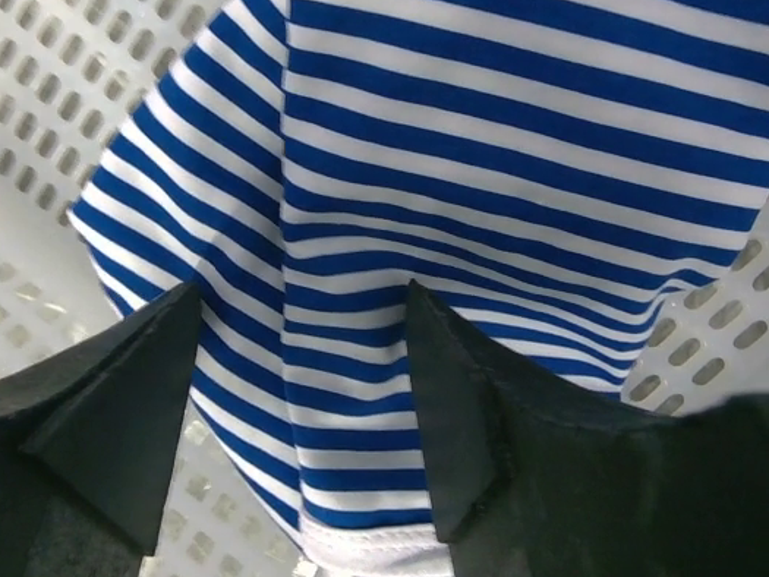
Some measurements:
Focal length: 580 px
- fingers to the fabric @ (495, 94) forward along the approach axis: 0.02 meters.
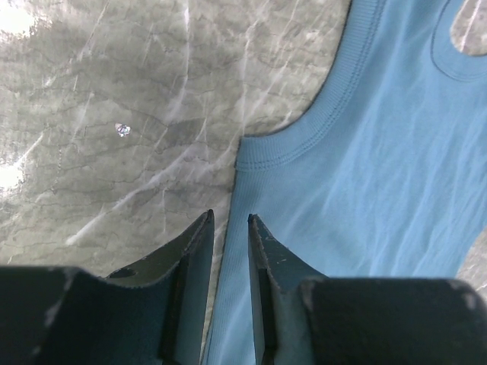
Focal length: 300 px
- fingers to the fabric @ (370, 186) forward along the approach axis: 0.08 meters.
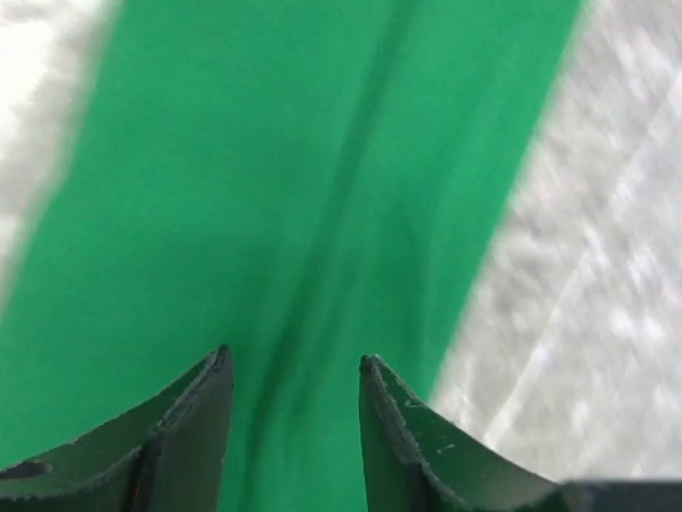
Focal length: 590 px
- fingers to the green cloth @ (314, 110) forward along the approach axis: 0.11 meters.
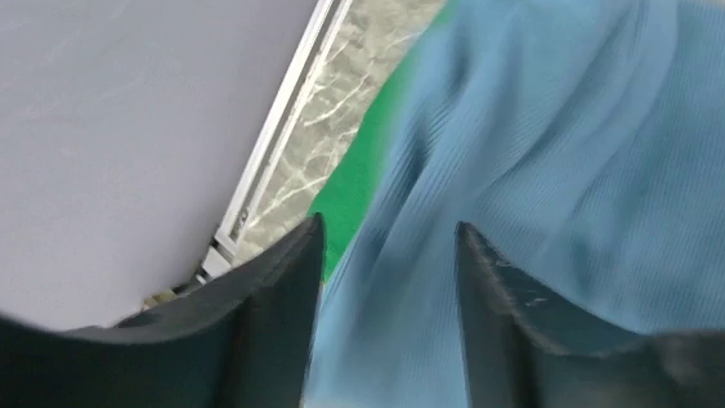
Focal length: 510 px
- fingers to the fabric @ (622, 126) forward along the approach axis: 0.06 meters.
